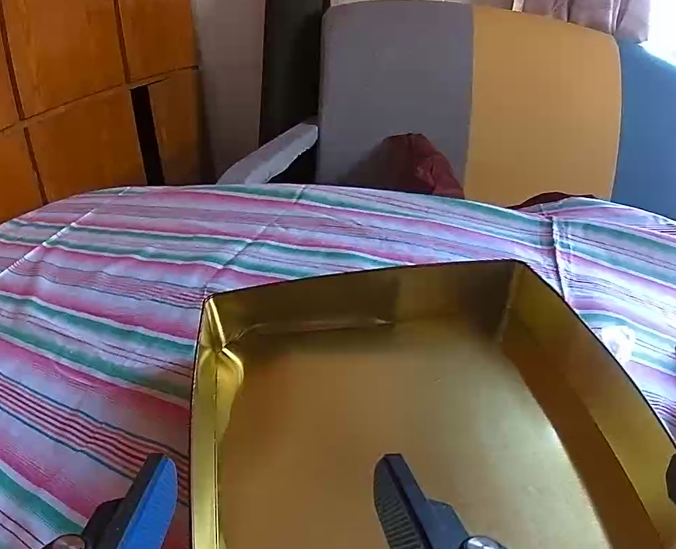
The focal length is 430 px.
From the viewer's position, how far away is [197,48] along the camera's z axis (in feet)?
3.669

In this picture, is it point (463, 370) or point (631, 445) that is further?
point (463, 370)

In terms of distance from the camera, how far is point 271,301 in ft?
1.010

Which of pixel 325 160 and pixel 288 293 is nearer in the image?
pixel 288 293

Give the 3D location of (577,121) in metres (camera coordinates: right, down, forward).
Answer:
(0.540, -0.357, 0.826)

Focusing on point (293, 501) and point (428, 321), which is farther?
point (428, 321)

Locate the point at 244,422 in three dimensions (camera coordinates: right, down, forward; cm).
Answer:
(-5.5, 8.8, 24.4)

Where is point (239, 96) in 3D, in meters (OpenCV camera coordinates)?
(-0.273, -0.537, 1.196)

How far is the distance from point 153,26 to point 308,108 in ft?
1.545

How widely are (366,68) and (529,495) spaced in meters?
0.964

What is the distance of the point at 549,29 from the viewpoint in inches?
31.30

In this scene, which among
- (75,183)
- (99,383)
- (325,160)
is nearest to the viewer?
(99,383)

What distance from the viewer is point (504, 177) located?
92.6 cm

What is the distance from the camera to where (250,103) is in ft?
3.937

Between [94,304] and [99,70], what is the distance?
30.15 inches

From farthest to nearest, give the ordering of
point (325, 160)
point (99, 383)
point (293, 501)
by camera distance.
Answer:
1. point (325, 160)
2. point (99, 383)
3. point (293, 501)

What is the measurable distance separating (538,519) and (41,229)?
649mm

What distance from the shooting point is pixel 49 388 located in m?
0.255

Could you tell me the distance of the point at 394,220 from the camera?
477 millimetres

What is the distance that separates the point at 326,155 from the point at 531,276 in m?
0.790

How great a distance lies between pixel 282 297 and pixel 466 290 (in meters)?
0.146

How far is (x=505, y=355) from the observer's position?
295 mm

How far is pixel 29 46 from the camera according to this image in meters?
0.632
